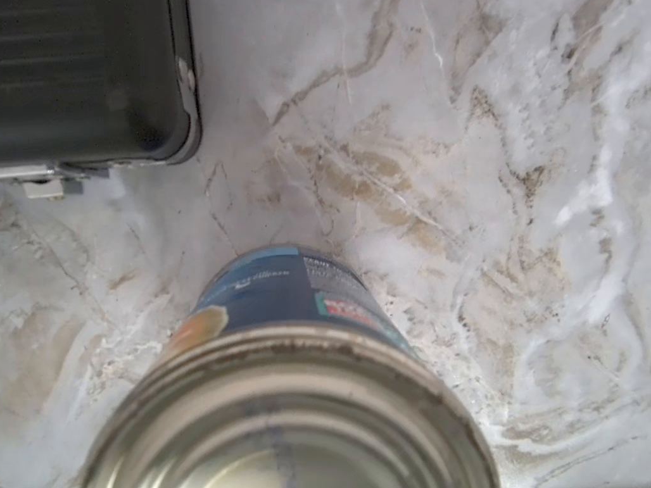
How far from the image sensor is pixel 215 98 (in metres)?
0.170

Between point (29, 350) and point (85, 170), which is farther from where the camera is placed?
point (29, 350)

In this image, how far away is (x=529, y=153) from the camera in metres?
0.185

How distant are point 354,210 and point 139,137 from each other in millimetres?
91

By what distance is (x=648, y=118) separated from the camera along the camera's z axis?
0.615 feet

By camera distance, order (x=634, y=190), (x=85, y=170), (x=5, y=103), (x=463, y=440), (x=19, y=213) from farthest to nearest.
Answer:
(x=634, y=190) > (x=19, y=213) > (x=85, y=170) > (x=5, y=103) > (x=463, y=440)

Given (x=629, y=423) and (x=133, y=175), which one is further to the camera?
(x=629, y=423)

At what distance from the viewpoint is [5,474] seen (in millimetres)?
181

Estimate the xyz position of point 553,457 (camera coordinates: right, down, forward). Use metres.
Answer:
(0.109, 0.097, 0.205)

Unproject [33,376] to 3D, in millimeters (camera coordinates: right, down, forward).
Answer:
(-130, 55, 176)

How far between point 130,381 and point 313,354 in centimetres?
14.3

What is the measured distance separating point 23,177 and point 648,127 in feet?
0.763

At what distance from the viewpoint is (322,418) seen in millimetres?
73

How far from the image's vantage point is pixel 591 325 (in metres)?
0.197

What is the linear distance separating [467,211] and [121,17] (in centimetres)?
14.0

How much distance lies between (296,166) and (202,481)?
0.125 meters

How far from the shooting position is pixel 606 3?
0.180 meters

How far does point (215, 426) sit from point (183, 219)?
0.385ft

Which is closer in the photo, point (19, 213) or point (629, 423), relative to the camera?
point (19, 213)

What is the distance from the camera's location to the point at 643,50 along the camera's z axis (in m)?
0.184

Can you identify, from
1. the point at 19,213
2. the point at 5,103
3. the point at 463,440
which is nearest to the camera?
the point at 463,440

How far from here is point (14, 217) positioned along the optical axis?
16.8cm

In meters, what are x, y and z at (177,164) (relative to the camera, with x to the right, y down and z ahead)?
(-0.060, -0.029, 0.172)
